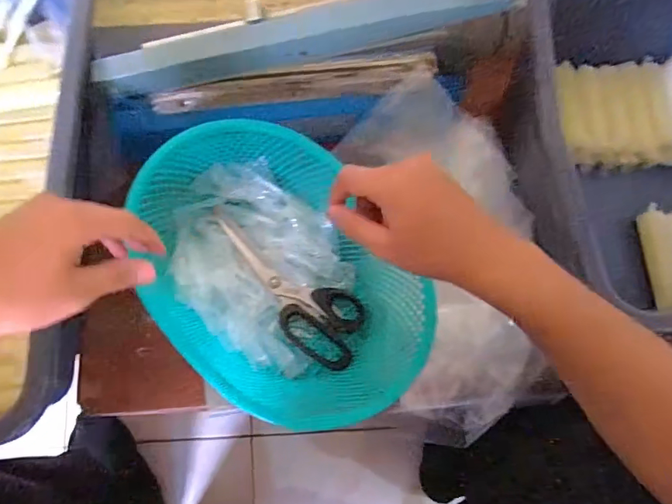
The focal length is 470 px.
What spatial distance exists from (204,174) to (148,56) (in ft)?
0.399

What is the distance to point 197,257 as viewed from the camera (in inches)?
19.00

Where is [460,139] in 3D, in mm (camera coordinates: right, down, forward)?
(137, -127, 560)

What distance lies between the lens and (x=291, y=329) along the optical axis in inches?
19.36

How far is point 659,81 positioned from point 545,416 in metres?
0.422

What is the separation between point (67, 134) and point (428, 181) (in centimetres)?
30.9

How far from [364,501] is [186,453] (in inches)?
11.55

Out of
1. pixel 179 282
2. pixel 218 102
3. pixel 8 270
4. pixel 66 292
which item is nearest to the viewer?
pixel 8 270

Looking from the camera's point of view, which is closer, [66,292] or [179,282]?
[66,292]

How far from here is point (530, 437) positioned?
0.476m

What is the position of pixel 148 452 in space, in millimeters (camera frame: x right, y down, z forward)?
(-302, 322, 699)

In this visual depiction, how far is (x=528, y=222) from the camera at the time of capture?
1.717 feet

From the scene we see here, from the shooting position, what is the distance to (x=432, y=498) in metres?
0.731

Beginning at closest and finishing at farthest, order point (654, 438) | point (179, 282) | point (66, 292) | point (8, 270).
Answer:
point (8, 270), point (66, 292), point (654, 438), point (179, 282)

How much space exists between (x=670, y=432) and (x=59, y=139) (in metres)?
0.506

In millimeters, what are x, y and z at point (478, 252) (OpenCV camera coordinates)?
(89, 1, 315)

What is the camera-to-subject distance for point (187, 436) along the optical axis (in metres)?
0.725

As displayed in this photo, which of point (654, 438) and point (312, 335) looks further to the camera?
point (312, 335)

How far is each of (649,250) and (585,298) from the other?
316mm

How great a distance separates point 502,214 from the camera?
541 millimetres

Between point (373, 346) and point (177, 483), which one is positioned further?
point (177, 483)

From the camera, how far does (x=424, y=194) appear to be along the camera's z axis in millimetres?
321

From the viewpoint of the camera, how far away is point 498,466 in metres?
0.486
